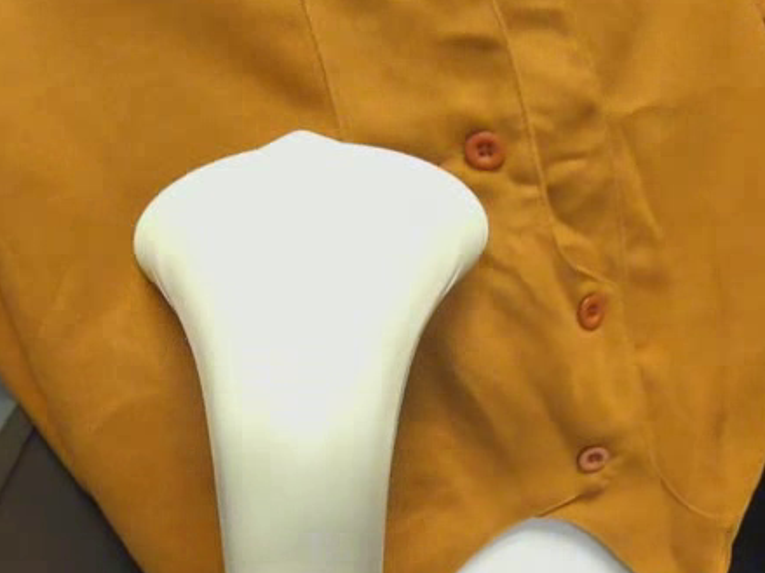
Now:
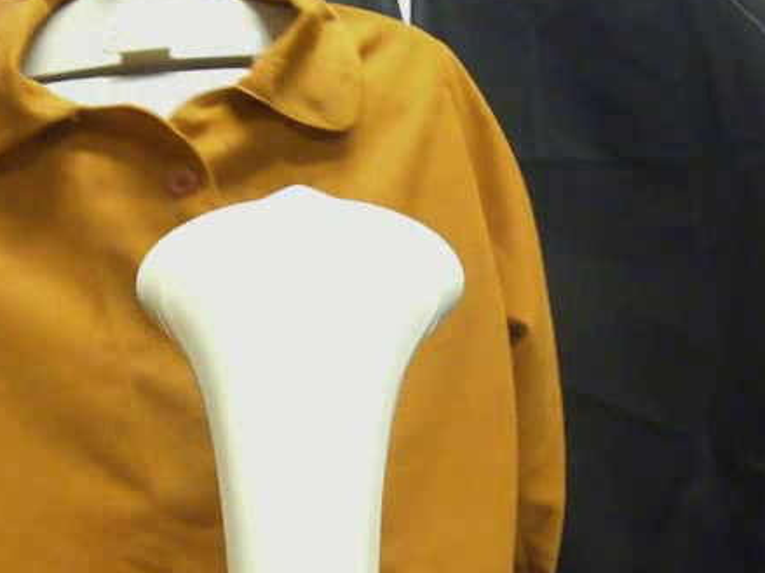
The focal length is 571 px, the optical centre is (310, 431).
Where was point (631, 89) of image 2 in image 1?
out of view
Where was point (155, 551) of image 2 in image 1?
hidden
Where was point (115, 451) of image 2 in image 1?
[286, 67]
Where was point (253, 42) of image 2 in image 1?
out of view
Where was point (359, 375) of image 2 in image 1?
moved
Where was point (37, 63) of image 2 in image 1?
out of view
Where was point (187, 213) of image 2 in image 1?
out of view
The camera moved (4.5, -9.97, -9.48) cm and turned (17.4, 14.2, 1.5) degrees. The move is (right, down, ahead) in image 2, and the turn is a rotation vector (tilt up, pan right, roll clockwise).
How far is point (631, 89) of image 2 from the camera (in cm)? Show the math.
Match in image 1: out of view, so can't triangulate
Depth by eye ≈ 54.2 cm
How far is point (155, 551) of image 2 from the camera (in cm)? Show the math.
Match in image 1: hidden, so can't triangulate
Depth by eye ≈ 29.6 cm
